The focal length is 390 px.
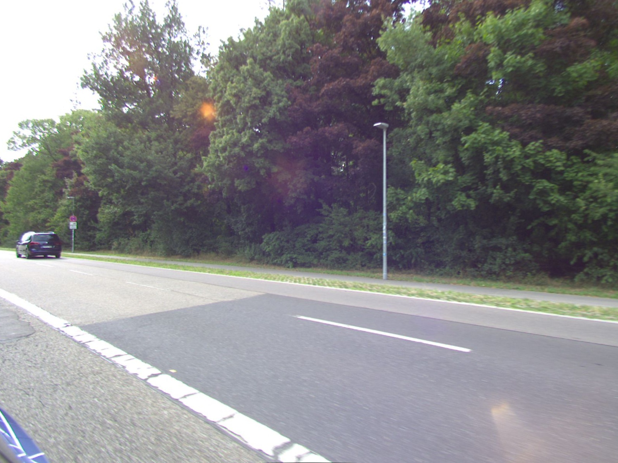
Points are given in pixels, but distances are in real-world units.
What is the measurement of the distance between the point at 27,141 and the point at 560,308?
2465 inches

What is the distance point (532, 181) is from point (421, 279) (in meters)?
4.68

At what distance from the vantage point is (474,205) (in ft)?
37.7

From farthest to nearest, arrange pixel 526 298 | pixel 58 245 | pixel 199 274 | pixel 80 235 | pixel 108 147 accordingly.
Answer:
pixel 80 235
pixel 108 147
pixel 58 245
pixel 199 274
pixel 526 298

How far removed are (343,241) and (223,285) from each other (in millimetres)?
7623

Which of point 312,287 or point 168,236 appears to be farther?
point 168,236

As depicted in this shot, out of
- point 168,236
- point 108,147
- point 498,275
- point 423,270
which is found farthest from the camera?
point 168,236

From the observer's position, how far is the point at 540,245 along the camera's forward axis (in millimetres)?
12568

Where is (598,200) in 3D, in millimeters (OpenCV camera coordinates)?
(8167, -865, 10843)

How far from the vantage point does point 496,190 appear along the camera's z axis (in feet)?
36.9

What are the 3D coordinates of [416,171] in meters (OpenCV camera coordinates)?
(3.58, -1.93, 12.78)

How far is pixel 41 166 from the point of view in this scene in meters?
51.3

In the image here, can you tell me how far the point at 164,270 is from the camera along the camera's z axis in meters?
16.3

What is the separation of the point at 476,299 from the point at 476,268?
5.49 m

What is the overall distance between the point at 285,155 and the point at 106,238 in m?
25.3

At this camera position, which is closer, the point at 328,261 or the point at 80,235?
the point at 328,261

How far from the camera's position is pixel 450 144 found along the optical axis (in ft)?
41.2

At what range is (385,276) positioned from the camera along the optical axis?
13591 millimetres

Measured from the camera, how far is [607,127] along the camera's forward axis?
1010 cm

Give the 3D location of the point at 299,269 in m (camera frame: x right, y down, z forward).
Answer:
(-0.48, 1.80, 19.02)

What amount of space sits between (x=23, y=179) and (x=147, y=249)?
31664 millimetres

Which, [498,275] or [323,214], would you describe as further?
[323,214]

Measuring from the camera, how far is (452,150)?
40.6 ft
